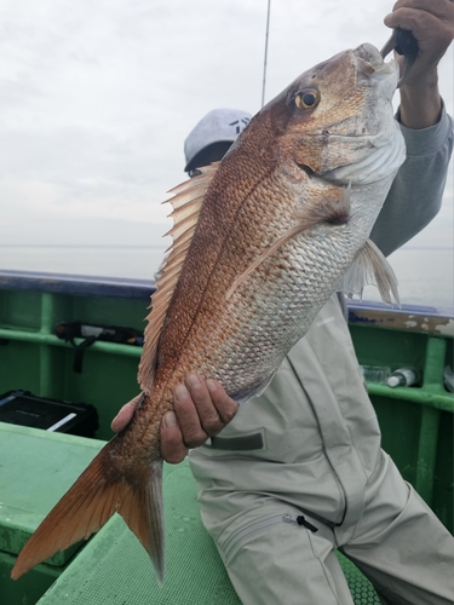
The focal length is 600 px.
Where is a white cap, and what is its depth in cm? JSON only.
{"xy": [214, 131], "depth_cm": 133.7}
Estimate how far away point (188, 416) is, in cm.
82.2
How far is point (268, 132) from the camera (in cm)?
82.4
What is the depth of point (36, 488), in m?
1.143
